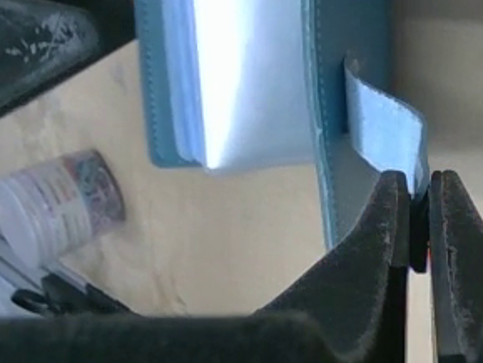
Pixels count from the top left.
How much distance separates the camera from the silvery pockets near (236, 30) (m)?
The silvery pockets near (236, 30) sits about 0.222 m away.
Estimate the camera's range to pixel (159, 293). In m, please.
Approximately 0.497 m.
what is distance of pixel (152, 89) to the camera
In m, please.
Estimated at 0.254 m.
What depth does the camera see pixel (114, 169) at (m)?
That's 0.480 m.
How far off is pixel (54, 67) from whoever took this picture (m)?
Around 0.248 m.
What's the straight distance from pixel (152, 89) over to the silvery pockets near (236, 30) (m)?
That's roughly 0.044 m.
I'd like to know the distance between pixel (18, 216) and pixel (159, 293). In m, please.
Best guess: 0.096 m.
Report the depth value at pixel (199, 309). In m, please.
Roughly 0.456 m from the viewpoint.
